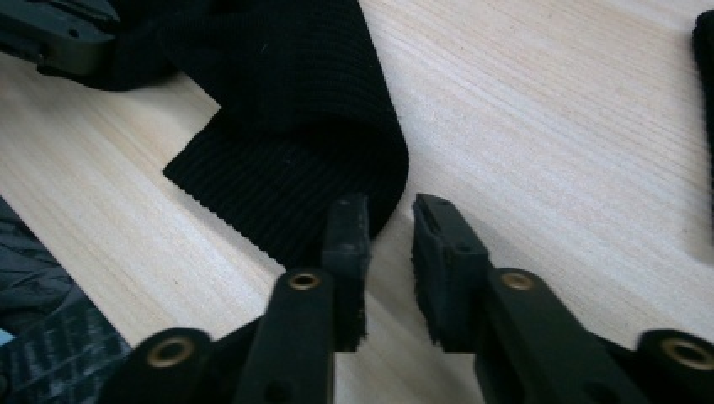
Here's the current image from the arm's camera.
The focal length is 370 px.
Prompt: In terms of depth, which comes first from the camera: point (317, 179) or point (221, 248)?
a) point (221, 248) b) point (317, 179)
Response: b

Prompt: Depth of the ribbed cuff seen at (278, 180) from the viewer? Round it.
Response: 4 inches.

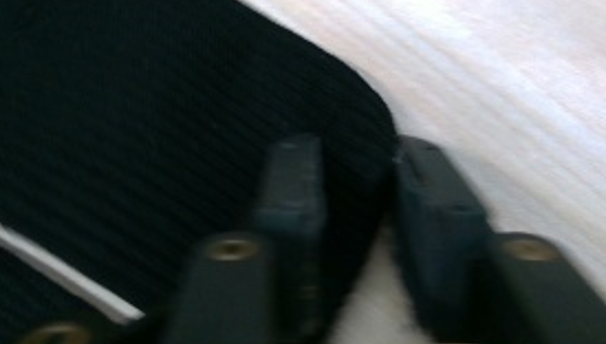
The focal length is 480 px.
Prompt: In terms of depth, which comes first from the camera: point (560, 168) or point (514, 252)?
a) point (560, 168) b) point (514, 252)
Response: b

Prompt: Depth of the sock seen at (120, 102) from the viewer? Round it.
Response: 4 inches.

